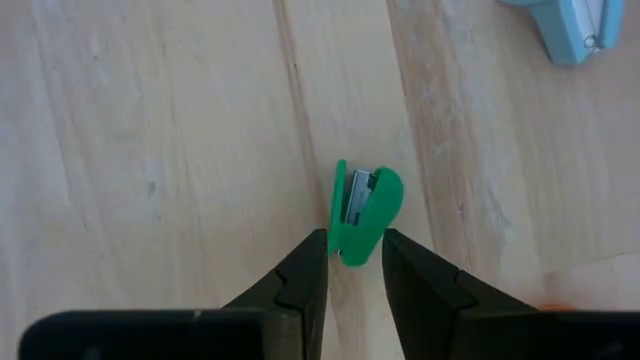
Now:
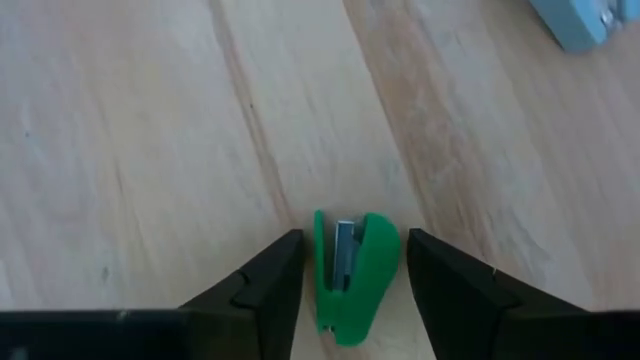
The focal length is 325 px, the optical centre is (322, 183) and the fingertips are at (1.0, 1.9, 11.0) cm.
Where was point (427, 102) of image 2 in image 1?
[438, 88]
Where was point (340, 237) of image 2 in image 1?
[357, 182]
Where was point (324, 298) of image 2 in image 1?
[338, 228]
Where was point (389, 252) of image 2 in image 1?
[394, 198]
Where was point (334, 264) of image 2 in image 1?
[349, 202]
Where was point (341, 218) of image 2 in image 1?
[360, 168]
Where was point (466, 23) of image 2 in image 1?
[481, 27]
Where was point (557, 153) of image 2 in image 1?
[529, 146]
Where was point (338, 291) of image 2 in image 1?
[349, 224]
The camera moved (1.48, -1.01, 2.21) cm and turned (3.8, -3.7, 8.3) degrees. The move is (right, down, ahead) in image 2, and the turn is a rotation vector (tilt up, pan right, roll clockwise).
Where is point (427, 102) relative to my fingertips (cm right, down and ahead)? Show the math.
In image 1: (438, 88)
Lens distortion: small
Without the rotation = (438, 88) rotated by (-3.8, 3.7, -8.3) degrees = (446, 92)
Parallax in x = 446 - 427 = 19 px
Pixels from centre = 446 - 322 = 124 px
Depth = (focal length * move right - pixels from centre * move ahead) / parallax = (325 * 1.48 - 124 * 2.21) / 19 = (481 - 274.04) / 19 = 206.96 / 19 = 10.9 cm
Right of the camera = (x - centre x) * depth / focal length = (427 - 322) * 10.9 / 325 = 3.5 cm
Down from the camera = (y - centre y) * depth / focal length = (102 - 183) * 10.9 / 325 = -2.7 cm
Offset = (right, down, depth) - fingertips = (3.5, -2.7, 10.9) - (1.0, 1.9, 11.0) = (2.5, -4.6, -0.1) cm
Between the fingers? no
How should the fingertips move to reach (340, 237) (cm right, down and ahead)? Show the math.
In image 1: (357, 182)
Lens distortion: small
Without the rotation = (357, 182) rotated by (-3.8, 3.7, -8.3) degrees = (379, 197)
Parallax in y = 197 - 237 = -40 px
Pixels from centre = 197 - 183 = 14 px
Depth = (focal length * move down - pixels from centre * move ahead) / parallax = (325 * (-1.01) - 14 * 2.21) / (-40) = (-328.25 - 30.94) / (-40) = -359.19 / (-40) = 9.0 cm
Right of the camera = (x - centre x) * depth / focal length = (340 - 322) * 9.0 / 325 = 0.5 cm
Down from the camera = (y - centre y) * depth / focal length = (237 - 183) * 9.0 / 325 = 1.5 cm
Offset = (right, down, depth) - fingertips = (0.5, 1.5, 9.0) - (1.0, 1.9, 11.0) = (-0.5, -0.4, -2.0) cm
Between the fingers? maybe
